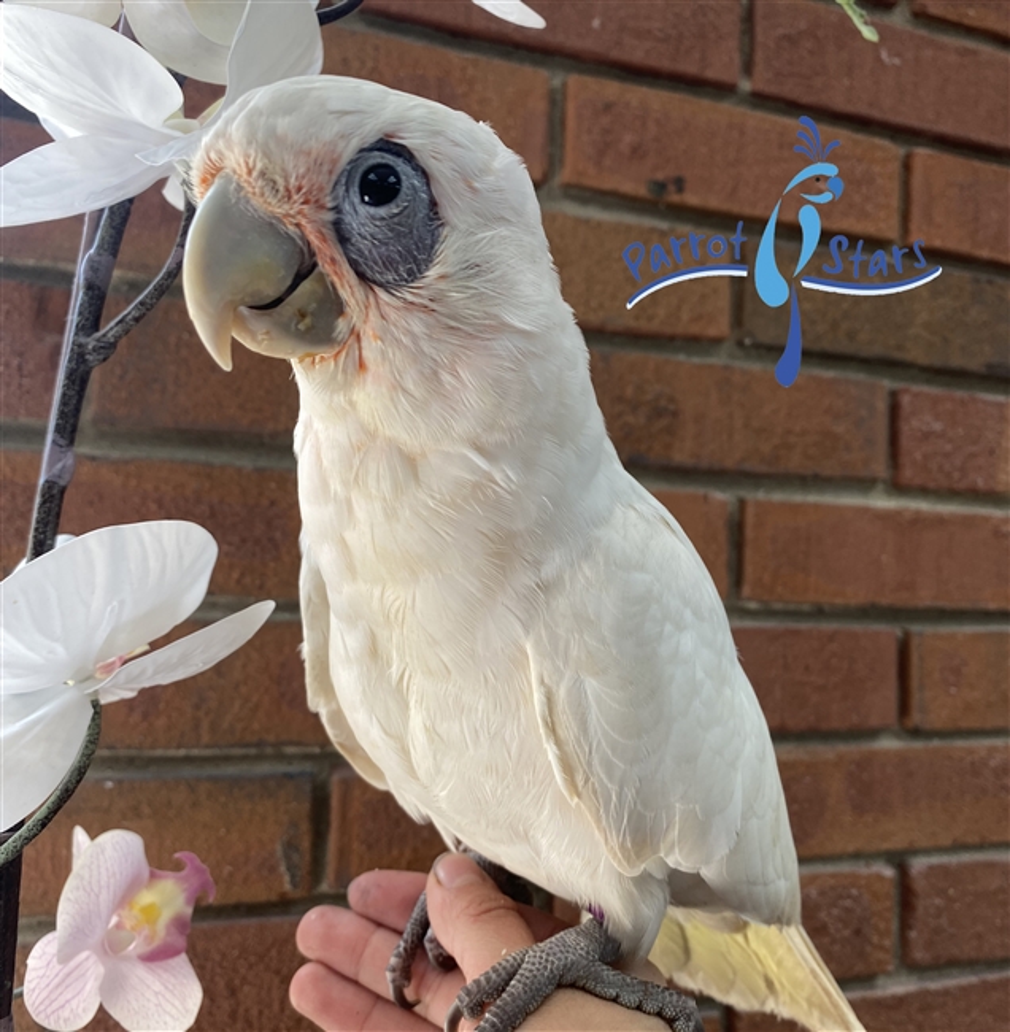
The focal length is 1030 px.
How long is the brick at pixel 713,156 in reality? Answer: 8.3 in
